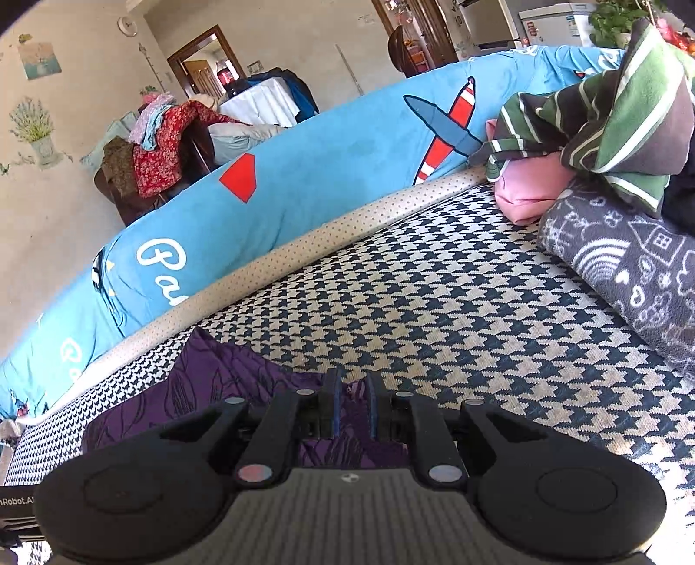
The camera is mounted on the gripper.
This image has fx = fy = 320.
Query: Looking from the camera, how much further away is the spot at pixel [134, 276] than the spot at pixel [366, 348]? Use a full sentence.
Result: The camera's distance to the spot at pixel [134, 276] is greater than its distance to the spot at pixel [366, 348] by 163 millimeters.
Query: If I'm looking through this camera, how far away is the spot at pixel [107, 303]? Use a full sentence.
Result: Along the camera's viewing axis, the spot at pixel [107, 303] is 471 millimeters out.
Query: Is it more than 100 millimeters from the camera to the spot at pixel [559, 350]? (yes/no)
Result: yes
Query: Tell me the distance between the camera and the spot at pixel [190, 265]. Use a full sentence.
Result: The estimated depth of the spot at pixel [190, 265] from the camera is 465 millimeters.
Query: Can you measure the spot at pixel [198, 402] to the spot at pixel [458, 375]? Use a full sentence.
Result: Taking depth into account, the spot at pixel [198, 402] and the spot at pixel [458, 375] are 218 millimeters apart.
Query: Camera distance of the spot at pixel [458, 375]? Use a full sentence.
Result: Measured from the camera, the spot at pixel [458, 375] is 237 millimeters away.
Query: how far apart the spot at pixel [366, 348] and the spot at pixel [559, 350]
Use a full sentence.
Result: The distance from the spot at pixel [366, 348] to the spot at pixel [559, 350] is 170 millimeters.
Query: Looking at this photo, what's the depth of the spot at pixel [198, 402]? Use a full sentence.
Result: As far as I can tell, the spot at pixel [198, 402] is 251 millimeters from the camera.
